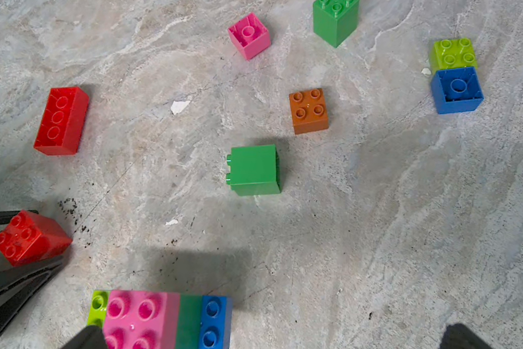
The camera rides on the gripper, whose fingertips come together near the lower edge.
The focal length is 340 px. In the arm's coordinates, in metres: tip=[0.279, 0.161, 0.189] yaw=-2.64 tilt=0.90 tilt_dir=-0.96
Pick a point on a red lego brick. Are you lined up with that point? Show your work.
Red lego brick: at (63, 119)
Spot straight below the gripper: (298, 328)
Offset right in the image: about -0.228 m
Offset up in the image: about 0.172 m
Image right, in the arm's axes = (cos(yaw), sin(yaw)) = (cos(-2.64), sin(-2.64)) = (-0.877, -0.481)
Image up, in the arm's axes = (-sin(yaw), cos(yaw)) = (0.481, -0.877)
Move = offset right * image right + offset up * image up = -0.228 * (-0.877, -0.481) + 0.172 * (0.481, -0.877) = (0.283, -0.041) m
Goal = tip + move = (0.279, 0.161) + (0.283, -0.041) = (0.562, 0.120) m
Length of the move = sqrt(0.283^2 + (-0.041)^2) = 0.286 m
Lined up (within 0.02 m)? 0.286 >= 0.02, so no
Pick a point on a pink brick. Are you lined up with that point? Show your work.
Pink brick: at (140, 314)
Spot straight below the gripper: (298, 328)
Offset right in the image: about -0.072 m
Offset up in the image: about 0.006 m
Image right, in the arm's axes = (cos(yaw), sin(yaw)) = (cos(-2.64), sin(-2.64)) = (-0.877, -0.481)
Image up, in the arm's axes = (-sin(yaw), cos(yaw)) = (0.481, -0.877)
Move = offset right * image right + offset up * image up = -0.072 * (-0.877, -0.481) + 0.006 * (0.481, -0.877) = (0.066, 0.029) m
Goal = tip + move = (0.279, 0.161) + (0.066, 0.029) = (0.345, 0.190) m
Length of the move = sqrt(0.066^2 + 0.029^2) = 0.072 m
Lined up (within 0.02 m)? 0.072 >= 0.02, so no
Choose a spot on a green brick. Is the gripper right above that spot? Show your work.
Green brick: at (335, 7)
Spot straight below the gripper: (298, 328)
Offset right in the image: about 0.045 m
Offset up in the image: about 0.261 m
Image right, in the arm's axes = (cos(yaw), sin(yaw)) = (cos(-2.64), sin(-2.64)) = (-0.877, -0.481)
Image up, in the arm's axes = (-sin(yaw), cos(yaw)) = (0.481, -0.877)
Move = offset right * image right + offset up * image up = 0.045 * (-0.877, -0.481) + 0.261 * (0.481, -0.877) = (0.086, -0.251) m
Goal = tip + move = (0.279, 0.161) + (0.086, -0.251) = (0.365, -0.090) m
Length of the move = sqrt(0.086^2 + (-0.251)^2) = 0.265 m
Lined up (within 0.02 m)? 0.265 >= 0.02, so no
